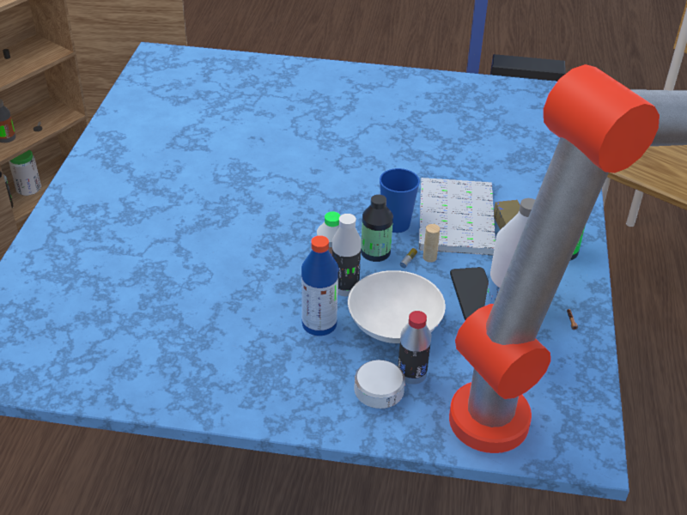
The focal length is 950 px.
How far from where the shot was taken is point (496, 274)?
158.6 cm

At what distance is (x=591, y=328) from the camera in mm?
1745

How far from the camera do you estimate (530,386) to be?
1459 millimetres

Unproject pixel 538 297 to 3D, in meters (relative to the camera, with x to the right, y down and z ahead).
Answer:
(0.279, 0.057, 1.356)

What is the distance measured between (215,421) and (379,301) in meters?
0.394

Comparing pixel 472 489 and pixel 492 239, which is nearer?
pixel 492 239

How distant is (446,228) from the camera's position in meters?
1.926

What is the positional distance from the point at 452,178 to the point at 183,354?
74.7 cm

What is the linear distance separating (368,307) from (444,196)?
37.3cm

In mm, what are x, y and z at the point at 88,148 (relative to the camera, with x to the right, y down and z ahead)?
(-576, -245, 2139)

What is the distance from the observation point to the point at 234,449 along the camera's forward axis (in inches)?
100.20

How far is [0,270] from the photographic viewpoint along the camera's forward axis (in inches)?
71.97

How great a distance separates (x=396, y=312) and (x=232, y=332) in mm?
304

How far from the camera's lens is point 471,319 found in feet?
4.766

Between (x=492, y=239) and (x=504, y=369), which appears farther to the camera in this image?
(x=492, y=239)

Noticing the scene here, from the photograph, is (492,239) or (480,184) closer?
(492,239)

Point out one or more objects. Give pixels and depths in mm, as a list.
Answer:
- can [379,384]: 1586 mm
- bottle [319,289]: 1639 mm

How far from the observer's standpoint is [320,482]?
2.470 meters
